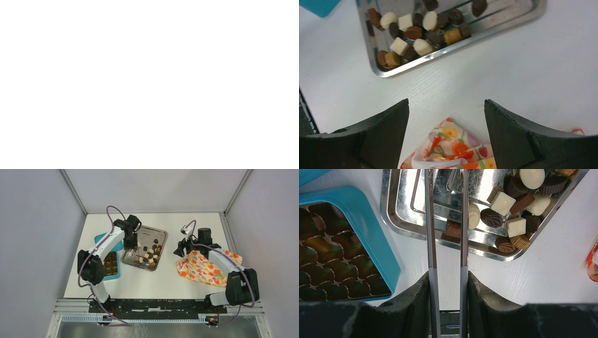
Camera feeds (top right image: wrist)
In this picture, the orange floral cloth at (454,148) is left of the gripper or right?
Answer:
That's right.
